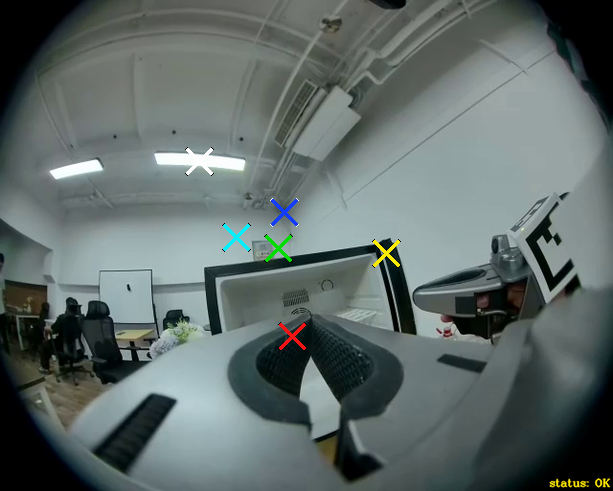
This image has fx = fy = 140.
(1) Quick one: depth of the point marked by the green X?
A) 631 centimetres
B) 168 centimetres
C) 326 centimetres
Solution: C
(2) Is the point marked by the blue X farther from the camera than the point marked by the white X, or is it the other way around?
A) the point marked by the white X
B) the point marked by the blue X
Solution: B
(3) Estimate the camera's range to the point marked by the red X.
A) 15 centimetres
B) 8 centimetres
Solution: B
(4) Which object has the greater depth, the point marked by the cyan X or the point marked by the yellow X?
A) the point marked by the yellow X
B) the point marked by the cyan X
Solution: B
